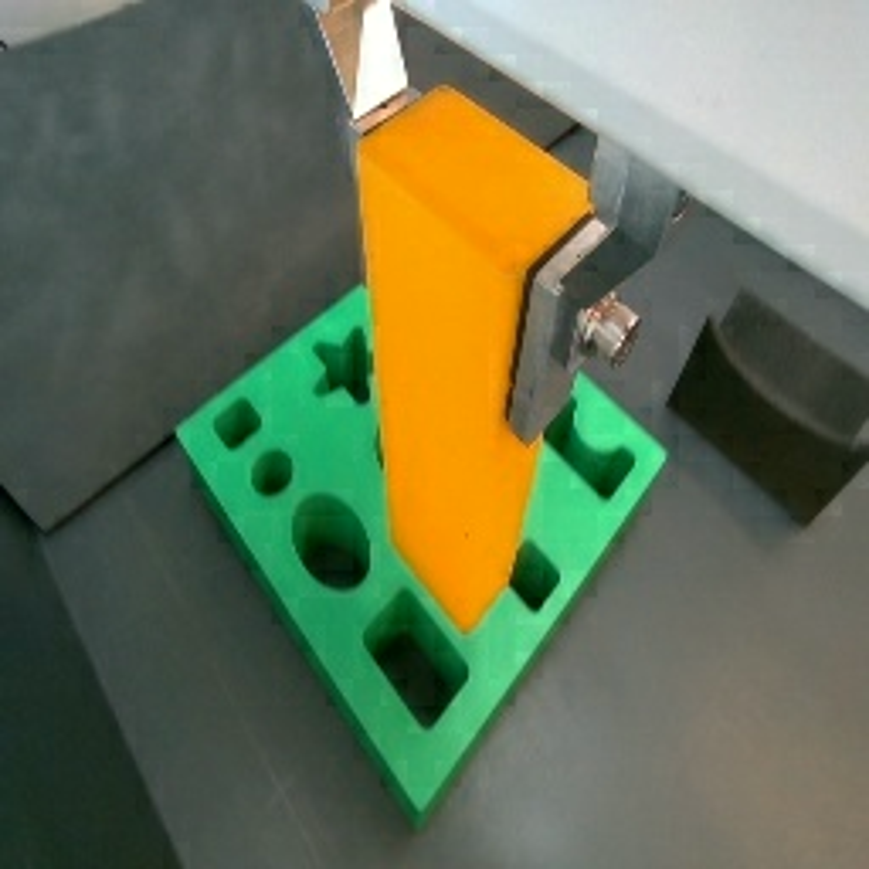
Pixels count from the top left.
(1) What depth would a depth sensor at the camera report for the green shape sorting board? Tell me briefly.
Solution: Its depth is about 33.3 cm.
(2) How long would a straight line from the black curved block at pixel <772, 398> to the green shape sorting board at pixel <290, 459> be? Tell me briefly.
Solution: It's about 32.7 cm.
